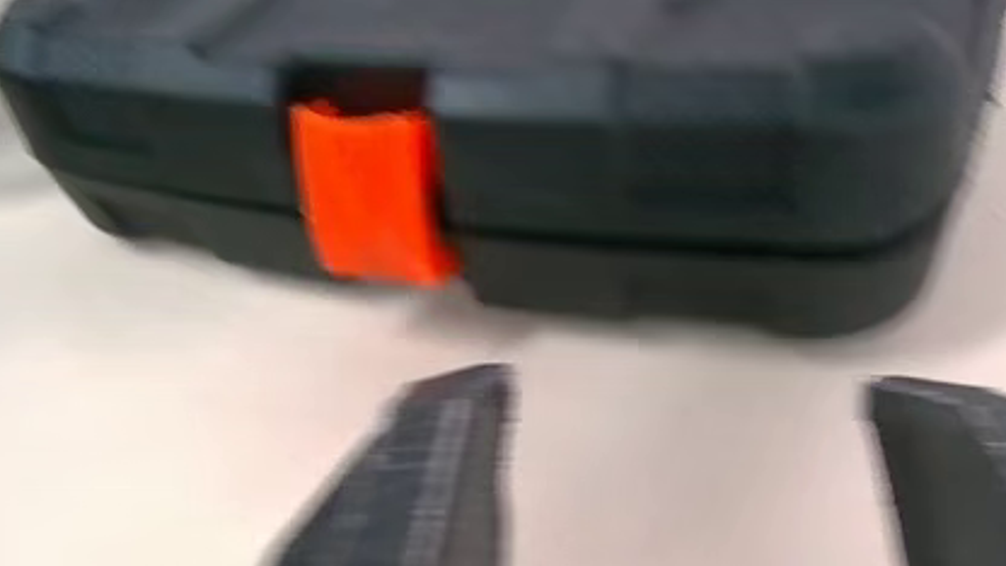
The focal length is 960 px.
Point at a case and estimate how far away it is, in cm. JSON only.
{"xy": [518, 64], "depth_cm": 17.6}
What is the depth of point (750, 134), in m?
0.17
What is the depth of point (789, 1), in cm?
18.5
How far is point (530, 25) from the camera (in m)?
0.19
